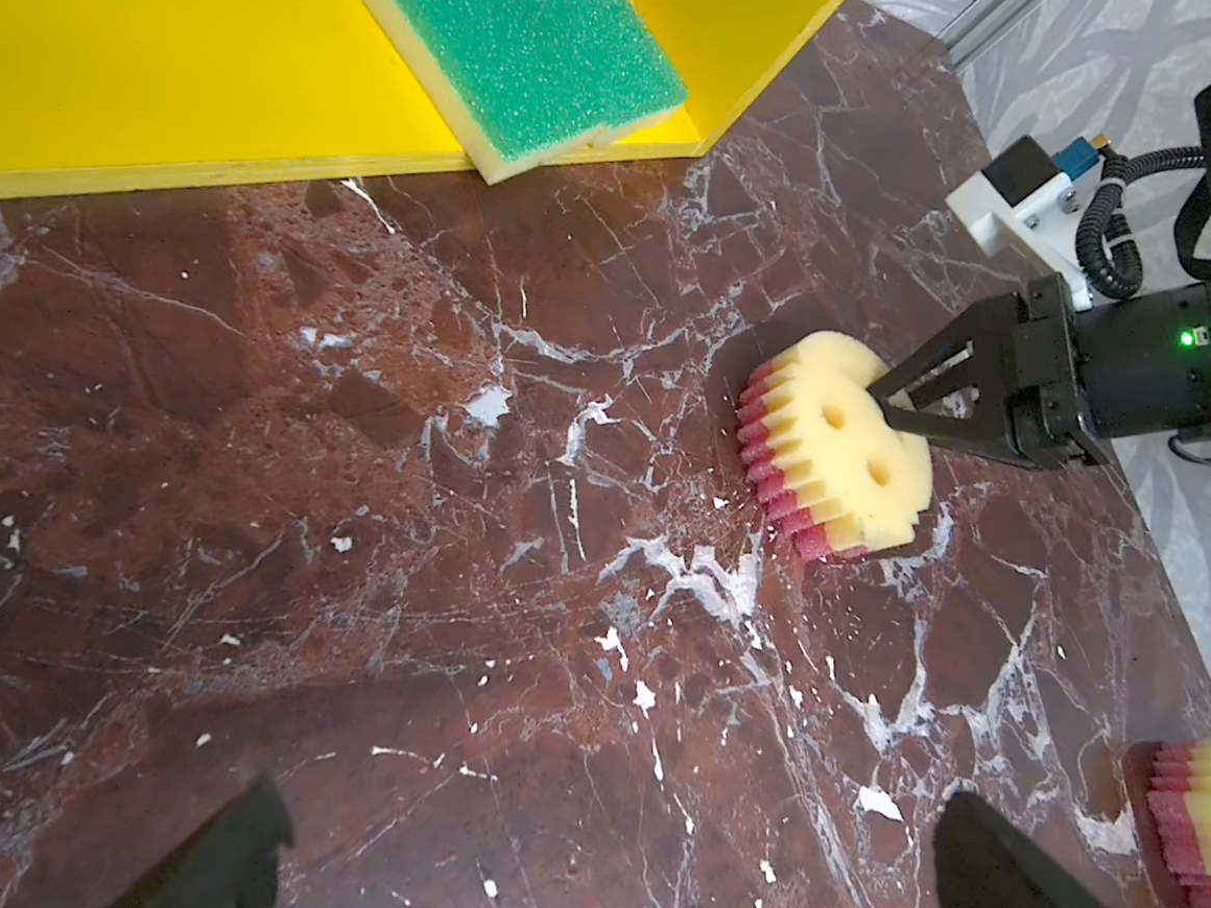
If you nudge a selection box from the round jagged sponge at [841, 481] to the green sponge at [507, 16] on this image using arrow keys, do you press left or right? left
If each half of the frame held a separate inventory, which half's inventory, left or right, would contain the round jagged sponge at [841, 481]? right
